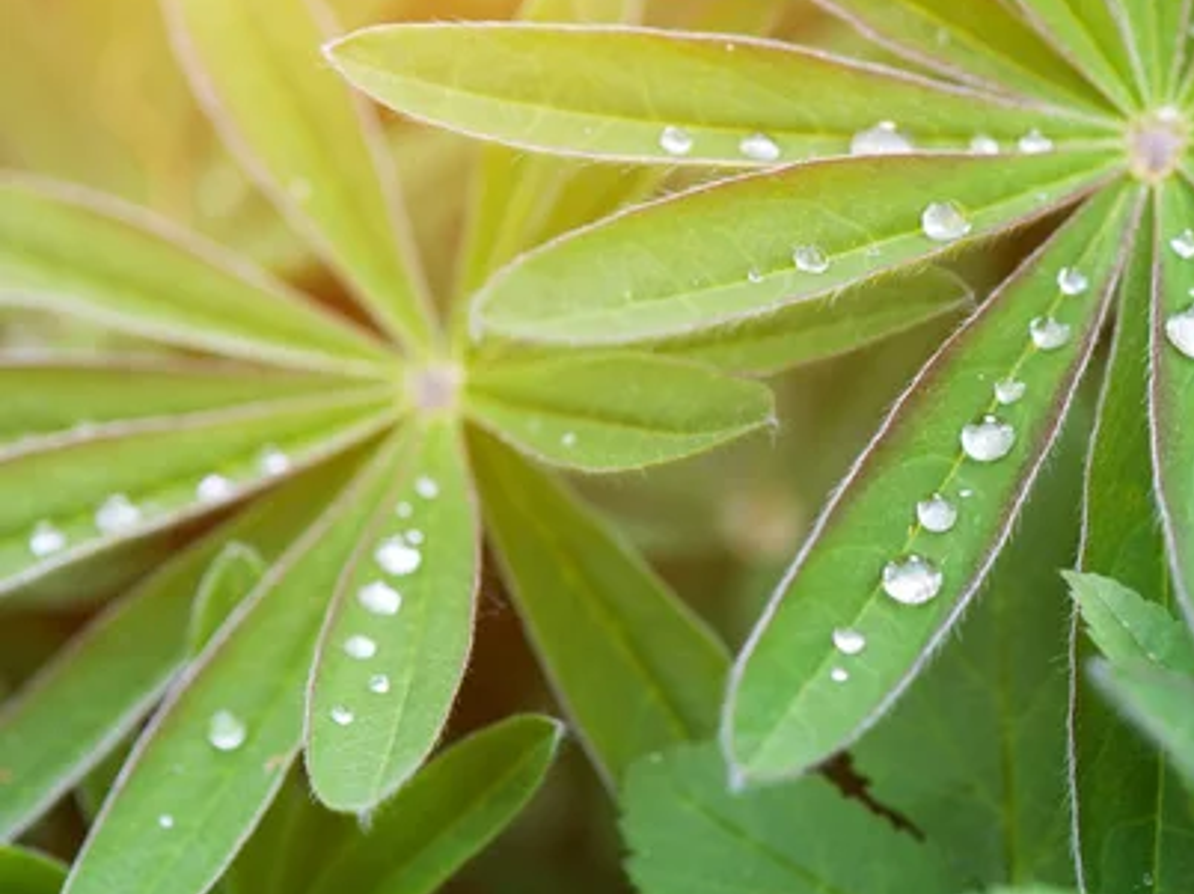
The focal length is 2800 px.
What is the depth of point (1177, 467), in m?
0.233
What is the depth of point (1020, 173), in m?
0.260
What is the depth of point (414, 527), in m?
0.273
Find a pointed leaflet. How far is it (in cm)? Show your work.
Pixel: (669, 96)
Endpoints: (337, 66), (1115, 132)
Apparent size = √((1115 - 337)² + (132 - 66)²) = 781 px
Real size ≈ 7.0 cm
Distance from the camera = focal length · real size / apparent size = 2800 · 7.0 / 781 = 25.1 cm
